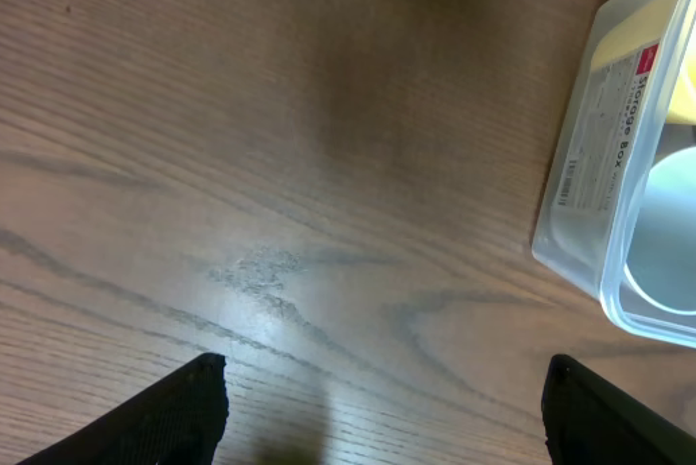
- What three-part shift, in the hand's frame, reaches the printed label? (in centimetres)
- Right 10.8 centimeters; up 1.9 centimeters; forward 13.3 centimeters.
